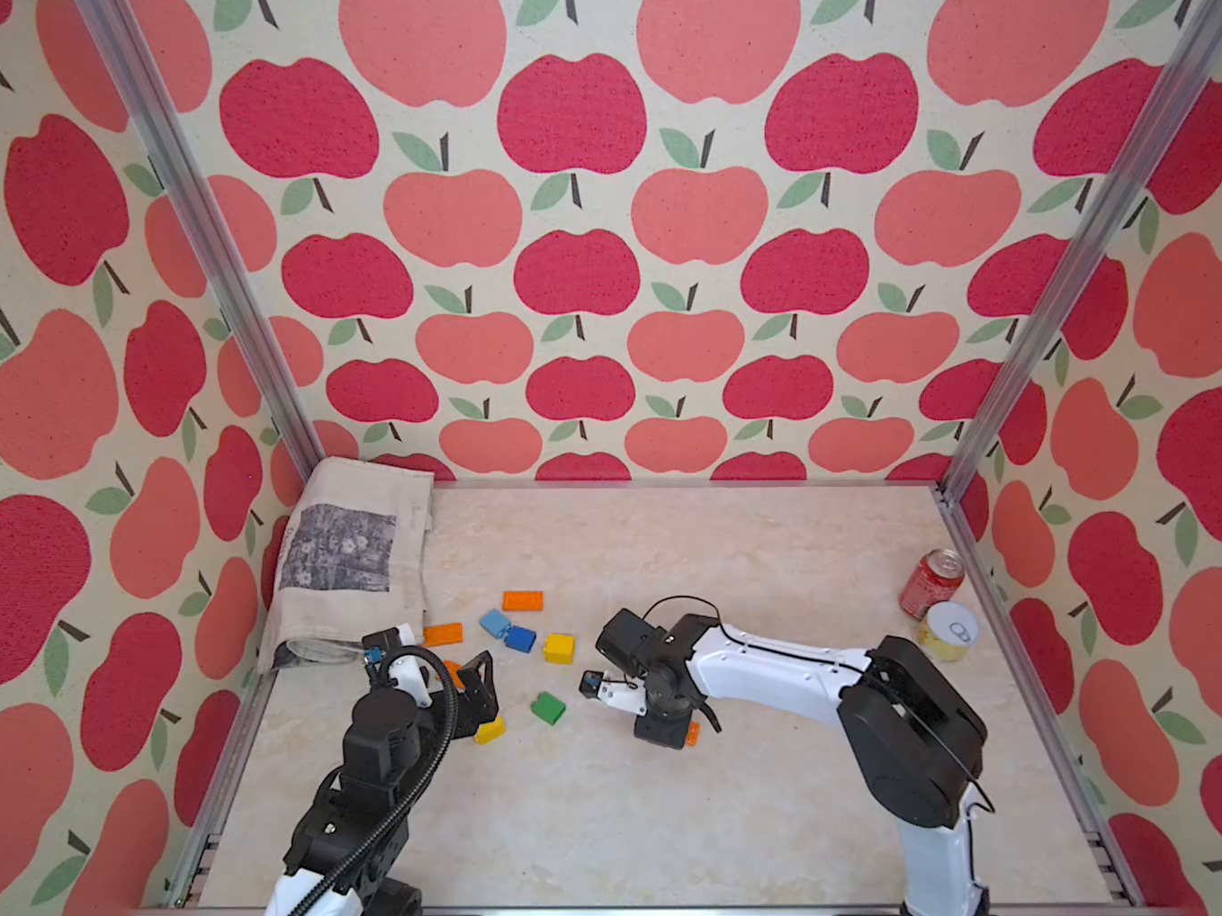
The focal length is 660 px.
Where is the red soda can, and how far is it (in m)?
(937, 578), 0.970 m
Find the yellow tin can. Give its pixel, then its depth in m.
(947, 631), 0.961 m
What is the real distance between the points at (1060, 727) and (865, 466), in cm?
53.3
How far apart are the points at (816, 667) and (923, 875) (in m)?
0.23
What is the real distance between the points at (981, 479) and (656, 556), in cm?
61.6
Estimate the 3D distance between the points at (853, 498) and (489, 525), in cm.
67.4
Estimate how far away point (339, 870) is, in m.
0.54
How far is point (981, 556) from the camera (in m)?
1.19
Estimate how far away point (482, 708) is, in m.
0.72
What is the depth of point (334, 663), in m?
0.99
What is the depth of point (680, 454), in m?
1.23
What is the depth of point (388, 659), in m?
0.66
